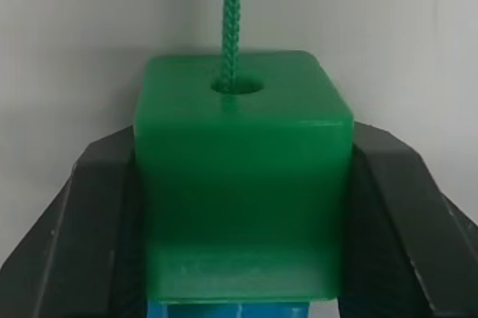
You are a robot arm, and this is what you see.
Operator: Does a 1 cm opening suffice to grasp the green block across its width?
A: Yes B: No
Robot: B
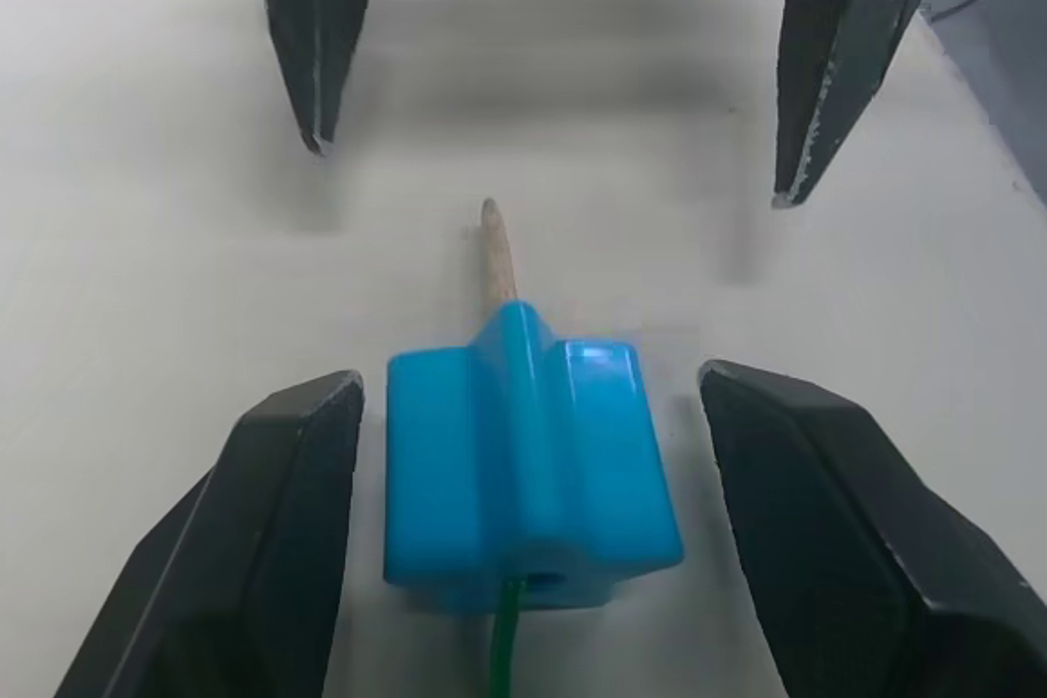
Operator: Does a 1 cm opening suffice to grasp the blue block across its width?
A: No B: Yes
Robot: A
